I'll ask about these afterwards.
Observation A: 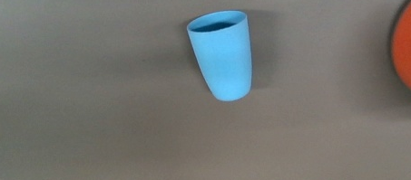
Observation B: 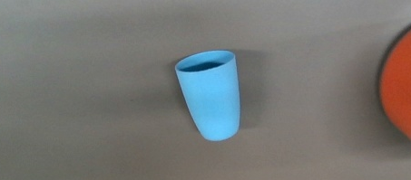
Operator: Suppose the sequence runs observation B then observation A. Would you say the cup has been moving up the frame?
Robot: Yes
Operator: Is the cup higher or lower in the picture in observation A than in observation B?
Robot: Higher
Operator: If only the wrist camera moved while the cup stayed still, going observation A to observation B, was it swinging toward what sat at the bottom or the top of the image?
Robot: The top
